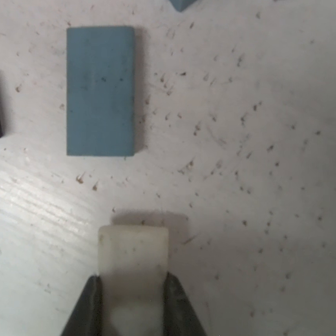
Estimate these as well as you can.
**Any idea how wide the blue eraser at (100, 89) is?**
2.5 centimeters

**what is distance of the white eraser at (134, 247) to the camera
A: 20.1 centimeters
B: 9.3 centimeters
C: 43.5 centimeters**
B

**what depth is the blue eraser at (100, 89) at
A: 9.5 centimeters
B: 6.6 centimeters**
A

